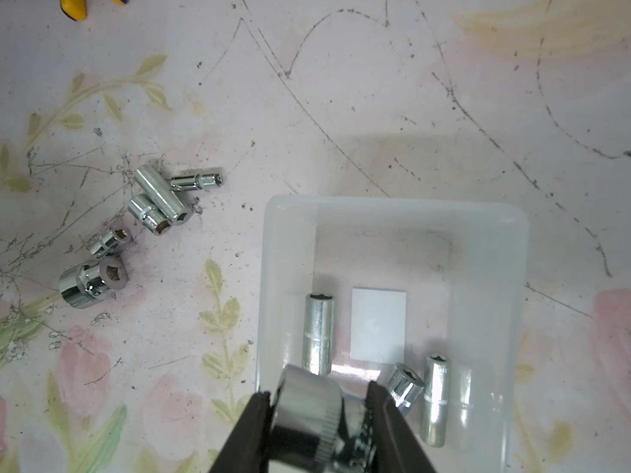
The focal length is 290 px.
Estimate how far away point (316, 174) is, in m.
0.204
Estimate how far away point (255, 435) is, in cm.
7.4
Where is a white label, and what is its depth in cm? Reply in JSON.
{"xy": [378, 324], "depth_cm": 19.4}
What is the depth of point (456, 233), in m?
0.183
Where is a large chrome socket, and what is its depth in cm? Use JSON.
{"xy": [319, 423], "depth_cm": 7.9}
